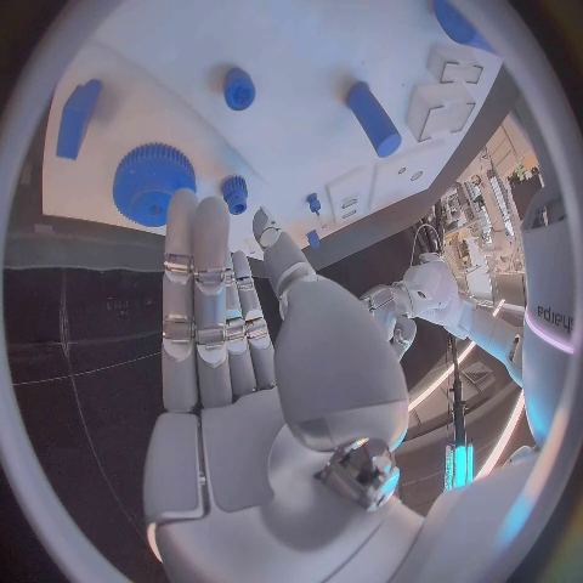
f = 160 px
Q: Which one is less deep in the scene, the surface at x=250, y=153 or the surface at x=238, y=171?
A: surface at x=250, y=153
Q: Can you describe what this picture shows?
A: A grey robotic hand reaches toward a white table scattered with blue parts, including a large toothed gear and a cylinder, with another robotic hand in the background.
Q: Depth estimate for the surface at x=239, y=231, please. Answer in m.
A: 0.20
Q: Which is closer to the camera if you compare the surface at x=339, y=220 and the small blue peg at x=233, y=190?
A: small blue peg at x=233, y=190
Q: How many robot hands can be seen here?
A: Two robot hands are visible.
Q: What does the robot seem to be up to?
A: Reaching for or handling blue gear parts on a table.
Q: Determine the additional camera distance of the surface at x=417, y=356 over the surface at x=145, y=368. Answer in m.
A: 0.58
